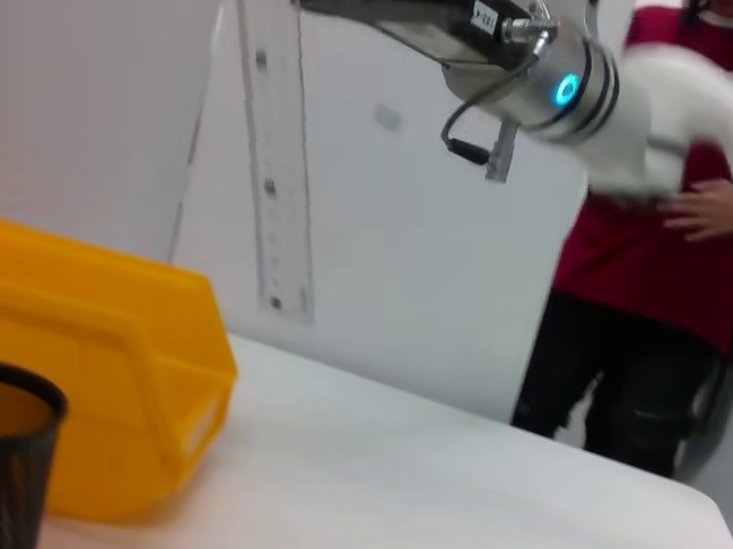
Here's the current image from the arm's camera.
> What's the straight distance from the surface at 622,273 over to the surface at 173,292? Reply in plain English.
I'd say 964 mm.
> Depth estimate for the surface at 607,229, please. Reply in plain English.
1330 mm.
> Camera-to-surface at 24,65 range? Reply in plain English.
867 mm or so.
